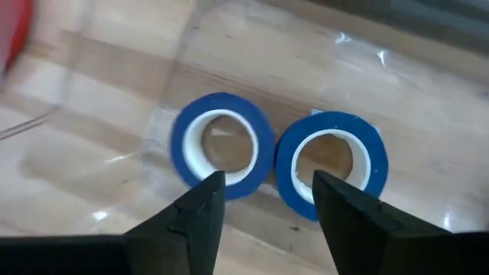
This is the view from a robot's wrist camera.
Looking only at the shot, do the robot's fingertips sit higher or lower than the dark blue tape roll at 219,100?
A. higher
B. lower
B
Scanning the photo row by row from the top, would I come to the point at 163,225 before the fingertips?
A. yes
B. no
B
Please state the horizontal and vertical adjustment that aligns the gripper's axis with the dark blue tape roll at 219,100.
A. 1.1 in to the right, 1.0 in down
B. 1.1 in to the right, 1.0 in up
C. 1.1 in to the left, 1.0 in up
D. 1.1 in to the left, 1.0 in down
C
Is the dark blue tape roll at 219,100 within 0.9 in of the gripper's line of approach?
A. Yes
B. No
B
